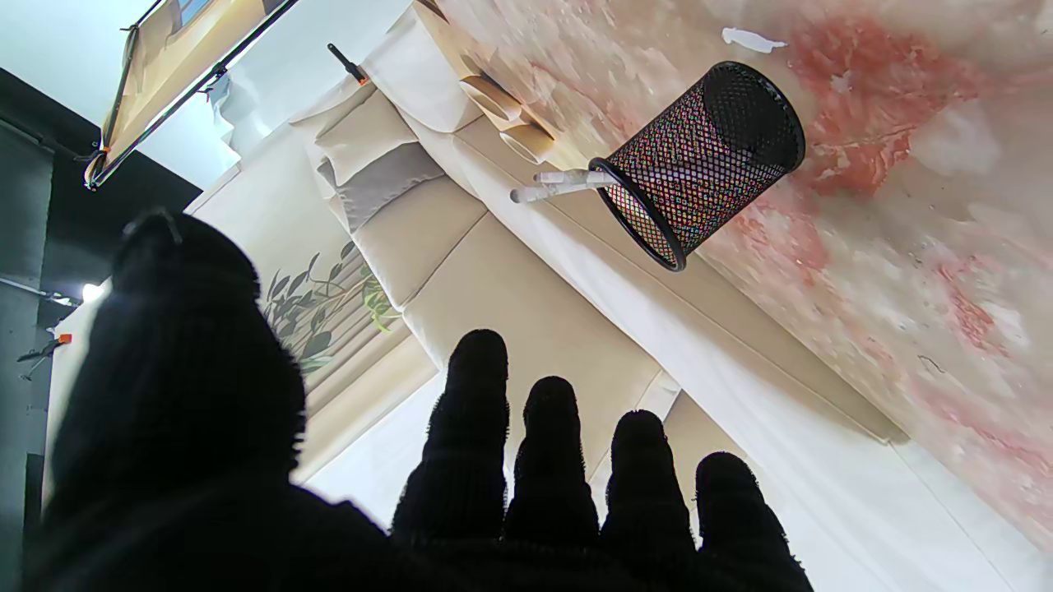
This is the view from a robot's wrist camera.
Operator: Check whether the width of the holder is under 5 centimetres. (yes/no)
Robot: no
